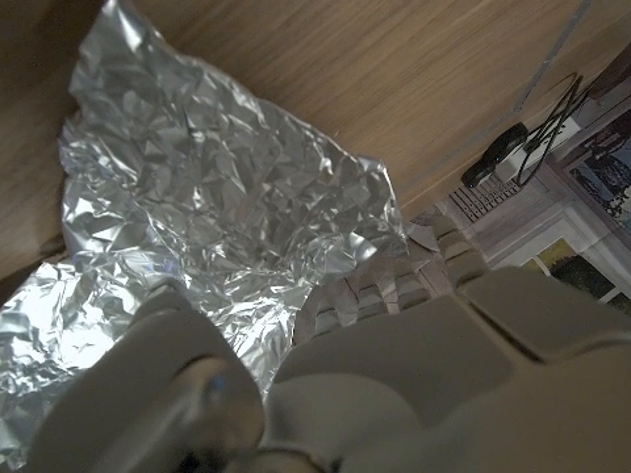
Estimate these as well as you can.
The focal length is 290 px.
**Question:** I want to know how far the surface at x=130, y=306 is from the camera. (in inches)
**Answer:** 7.5 in

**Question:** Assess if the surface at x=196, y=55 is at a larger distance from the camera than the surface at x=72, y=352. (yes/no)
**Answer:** no

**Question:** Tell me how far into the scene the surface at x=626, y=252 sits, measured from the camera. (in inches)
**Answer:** 21.9 in

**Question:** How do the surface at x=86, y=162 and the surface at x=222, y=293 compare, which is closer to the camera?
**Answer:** the surface at x=86, y=162

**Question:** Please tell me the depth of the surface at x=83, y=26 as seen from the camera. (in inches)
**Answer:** 3.8 in

